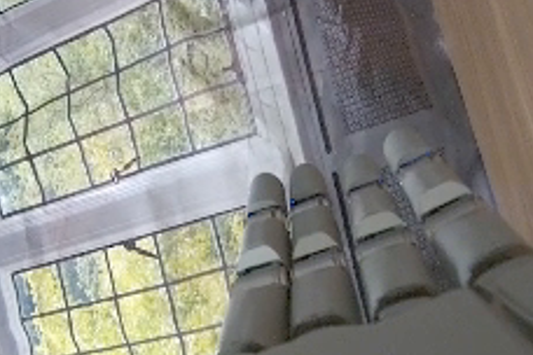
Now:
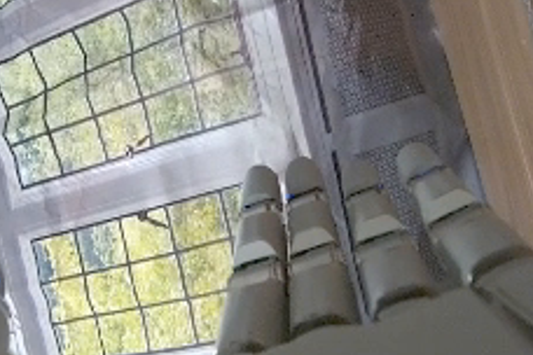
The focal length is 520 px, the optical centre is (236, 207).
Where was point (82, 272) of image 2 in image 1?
[66, 306]
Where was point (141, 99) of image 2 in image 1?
[127, 120]
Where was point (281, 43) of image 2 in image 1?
[276, 58]
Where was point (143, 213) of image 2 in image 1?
[131, 242]
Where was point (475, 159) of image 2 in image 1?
[488, 178]
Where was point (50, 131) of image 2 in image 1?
[31, 156]
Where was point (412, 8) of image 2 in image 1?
[415, 18]
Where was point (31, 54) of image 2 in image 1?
[11, 75]
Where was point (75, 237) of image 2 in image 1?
[59, 269]
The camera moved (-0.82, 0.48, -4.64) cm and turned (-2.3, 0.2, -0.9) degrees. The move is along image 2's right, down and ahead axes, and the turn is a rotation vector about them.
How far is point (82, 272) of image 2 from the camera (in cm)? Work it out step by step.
Match in image 1: (66, 306)
Lens distortion: small, but non-square pixels can throw off triangulation
Estimated depth ≈ 67.7 cm
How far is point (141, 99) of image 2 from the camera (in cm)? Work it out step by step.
Match in image 1: (127, 120)
Lens distortion: small, but non-square pixels can throw off triangulation
Estimated depth ≈ 62.1 cm
